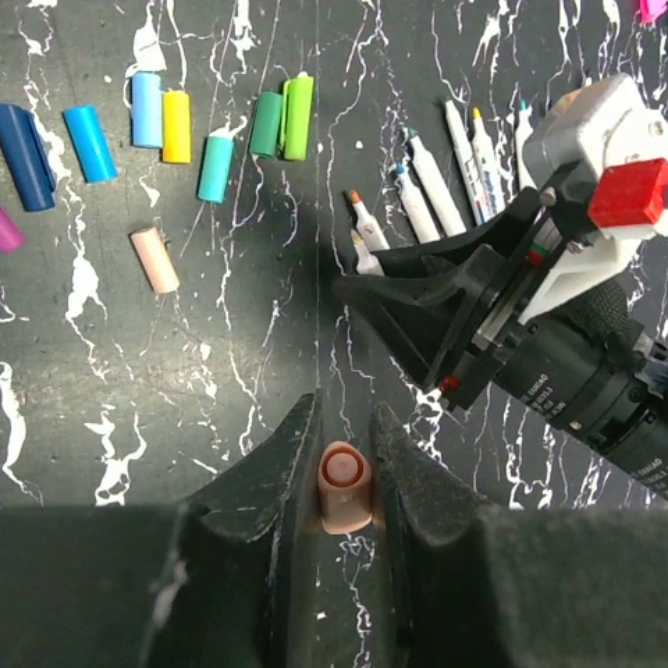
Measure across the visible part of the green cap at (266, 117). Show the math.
Actual span ≈ 3.1 cm
Edge pixels: (261, 154), (271, 92)
Apparent span = √((271 - 261)² + (154 - 92)²) = 63 px
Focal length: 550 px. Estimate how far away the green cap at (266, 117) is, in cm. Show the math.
Depth = focal length · actual span / apparent span = 550 · 3.1 / 63 = 27.1 cm
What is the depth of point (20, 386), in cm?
24.0
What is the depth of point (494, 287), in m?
0.208
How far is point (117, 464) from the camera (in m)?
0.274
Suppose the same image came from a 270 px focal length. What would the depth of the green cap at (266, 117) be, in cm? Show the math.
Depth = focal length · actual span / apparent span = 270 · 3.1 / 63 = 13.3 cm
